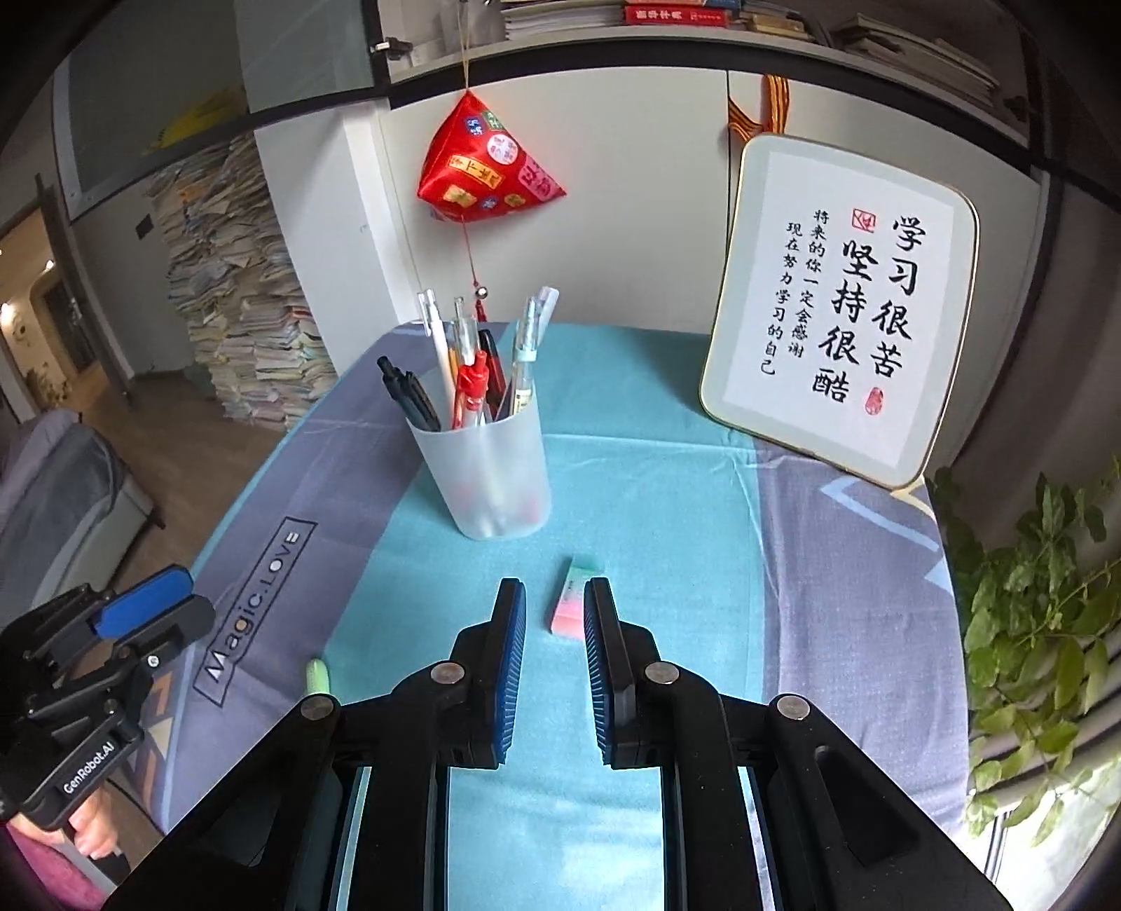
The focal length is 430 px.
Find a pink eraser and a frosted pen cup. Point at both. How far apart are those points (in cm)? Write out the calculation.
Pink eraser: at (569, 605), depth ~ 22.5 cm
Frosted pen cup: at (488, 472), depth ~ 22.5 cm
Difference across the image ~ 8.3 cm
Depth difference = 22.5 - 22.5 = 0.0 cm
Total distance = sqrt(difference across the image**2 + depth difference**2) = sqrt(8.3**2 + 0.0**2) = 8.3 cm
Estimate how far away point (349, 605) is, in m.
0.25
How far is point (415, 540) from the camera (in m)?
0.28
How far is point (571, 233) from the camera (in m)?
0.56
